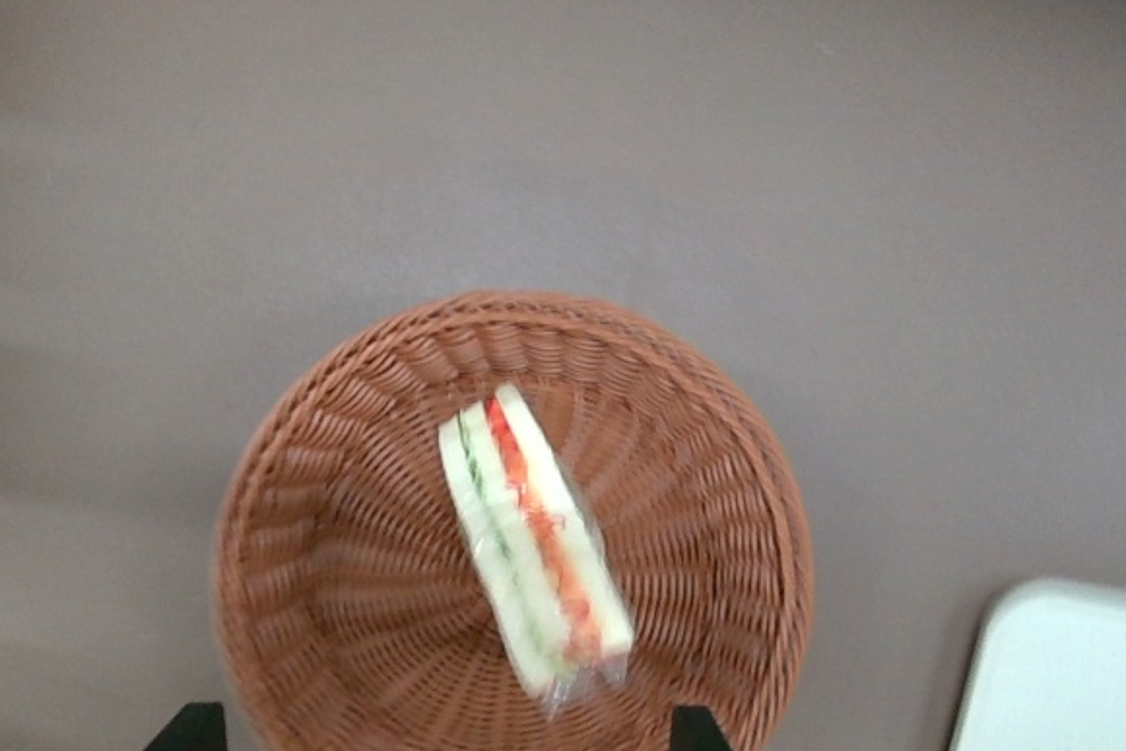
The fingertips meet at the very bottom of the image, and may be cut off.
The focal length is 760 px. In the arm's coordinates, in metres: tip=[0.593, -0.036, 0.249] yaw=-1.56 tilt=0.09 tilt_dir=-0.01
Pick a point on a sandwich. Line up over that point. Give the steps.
Sandwich: at (534, 554)
Going straight down, the gripper lands at: (480, 565)
Gap right in the picture ≈ 0.023 m
Gap up in the picture ≈ 0.007 m
Picture right, in the arm's axes = (cos(yaw), sin(yaw)) = (cos(-1.56), sin(-1.56)) = (0.011, -1.000)
Picture up, in the arm's axes = (-sin(yaw), cos(yaw)) = (1.000, 0.011)
Move = gap right × picture right + gap up × picture up = 0.023 × (0.011, -1.000) + 0.007 × (1.000, 0.011) = (0.007, -0.023) m
Target = tip + move = (0.593, -0.036) + (0.007, -0.023) = (0.600, -0.059) m
Length of the move = √(0.007² + (-0.023)²) = 0.024 m
Lined up to begin with (within 0.02 m)? 0.024 ≥ 0.02, so no
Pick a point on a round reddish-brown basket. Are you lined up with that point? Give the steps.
Round reddish-brown basket: at (332, 585)
Going straight down, the gripper lands at: (480, 565)
Gap right in the picture ≈ -0.083 m
Gap up in the picture ≈ -0.025 m
Picture right, in the arm's axes = (cos(yaw), sin(yaw)) = (cos(-1.56), sin(-1.56)) = (0.011, -1.000)
Picture up, in the arm's axes = (-sin(yaw), cos(yaw)) = (1.000, 0.011)
Move = gap right × picture right + gap up × picture up = -0.083 × (0.011, -1.000) + (-0.025) × (1.000, 0.011) = (-0.026, 0.083) m
Target = tip + move = (0.593, -0.036) + (-0.026, 0.083) = (0.567, 0.047) m
Length of the move = √((-0.026)² + 0.083²) = 0.087 m
Lined up (within 0.02 m)? 0.087 ≥ 0.02, so no
